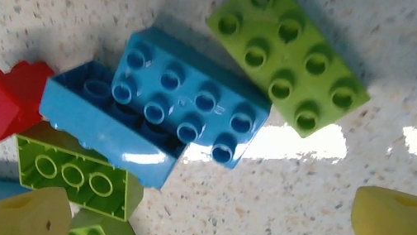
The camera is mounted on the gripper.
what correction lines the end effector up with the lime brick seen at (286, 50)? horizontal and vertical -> 0.030 meters right / 0.029 meters up.
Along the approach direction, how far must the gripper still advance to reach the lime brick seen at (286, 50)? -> 0.048 meters.
